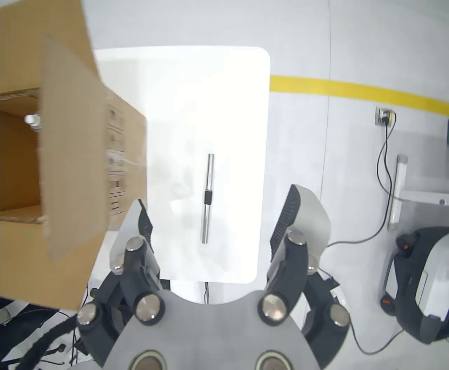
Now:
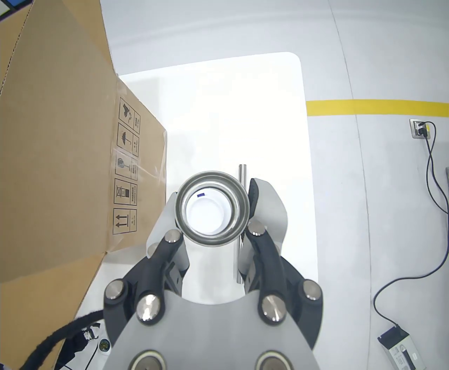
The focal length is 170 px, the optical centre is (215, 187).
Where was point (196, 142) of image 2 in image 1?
[173, 131]
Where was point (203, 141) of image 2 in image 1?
[179, 131]
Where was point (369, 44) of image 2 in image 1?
[357, 22]
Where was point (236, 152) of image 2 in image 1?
[208, 144]
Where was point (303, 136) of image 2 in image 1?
[264, 134]
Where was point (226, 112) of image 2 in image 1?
[201, 105]
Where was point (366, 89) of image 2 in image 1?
[343, 71]
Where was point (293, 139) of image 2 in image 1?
[255, 136]
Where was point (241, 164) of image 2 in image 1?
[210, 154]
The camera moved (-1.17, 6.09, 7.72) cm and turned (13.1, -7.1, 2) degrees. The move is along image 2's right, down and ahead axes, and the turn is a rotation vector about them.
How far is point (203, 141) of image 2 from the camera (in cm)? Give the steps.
Match in image 1: (179, 131)
Lens distortion: small
Corrected for the turn = (179, 131) rotated by (-13.1, 7.1, -2) degrees = (201, 173)
Parallax in y = 173 - 141 = 32 px
Pixels from centre = 173 - 187 = -14 px
Depth = (focal length * move down - pixels from centre * move ahead) / parallax = (170 * 6.09 - (-14) * 7.72) / 32 = (1035.3 - (-108.08)) / 32 = 1143.38 / 32 = 35.7 cm
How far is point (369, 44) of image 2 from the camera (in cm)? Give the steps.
Match in image 1: (357, 22)
Lens distortion: too large to triangulate
Depth ~ 93.4 cm
